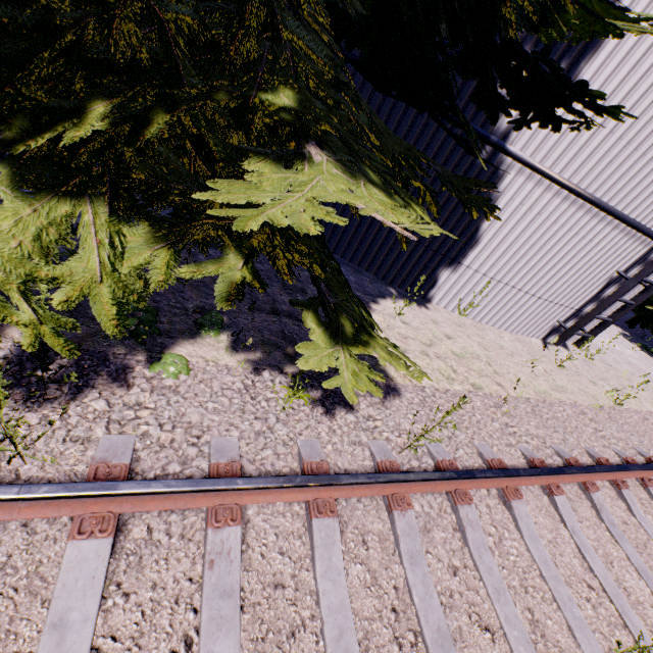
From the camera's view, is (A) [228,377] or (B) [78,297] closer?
(B) [78,297]

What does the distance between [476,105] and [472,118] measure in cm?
42

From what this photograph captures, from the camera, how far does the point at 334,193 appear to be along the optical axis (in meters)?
1.93

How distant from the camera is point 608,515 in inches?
159

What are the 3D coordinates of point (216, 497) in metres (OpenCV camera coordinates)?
(-0.77, 1.20, 2.30)

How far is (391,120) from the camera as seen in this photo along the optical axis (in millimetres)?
4980

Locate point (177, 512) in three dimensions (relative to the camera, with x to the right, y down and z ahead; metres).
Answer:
(-1.04, 1.29, 2.26)

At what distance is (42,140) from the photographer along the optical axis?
1.92 m

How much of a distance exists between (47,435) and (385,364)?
2.70 m

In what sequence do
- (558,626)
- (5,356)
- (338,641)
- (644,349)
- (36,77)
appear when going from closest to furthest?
(338,641), (36,77), (5,356), (558,626), (644,349)

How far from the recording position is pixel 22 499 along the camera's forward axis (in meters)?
1.79

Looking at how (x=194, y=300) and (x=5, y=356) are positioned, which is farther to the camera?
(x=194, y=300)

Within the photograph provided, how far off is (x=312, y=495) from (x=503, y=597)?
6.13 feet

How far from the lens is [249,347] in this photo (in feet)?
12.4

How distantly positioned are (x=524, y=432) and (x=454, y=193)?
351 cm

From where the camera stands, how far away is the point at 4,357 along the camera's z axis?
260 centimetres

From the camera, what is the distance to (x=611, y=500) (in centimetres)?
433

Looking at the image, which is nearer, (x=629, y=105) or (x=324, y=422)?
(x=324, y=422)

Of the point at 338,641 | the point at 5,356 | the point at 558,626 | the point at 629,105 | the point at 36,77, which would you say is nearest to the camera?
the point at 338,641

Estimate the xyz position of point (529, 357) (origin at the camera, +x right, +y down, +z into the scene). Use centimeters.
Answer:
(420, 65, 677)

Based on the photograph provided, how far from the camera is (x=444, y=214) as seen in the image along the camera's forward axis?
5.55m

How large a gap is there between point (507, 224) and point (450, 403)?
10.8ft

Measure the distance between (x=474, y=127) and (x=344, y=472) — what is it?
5033 mm
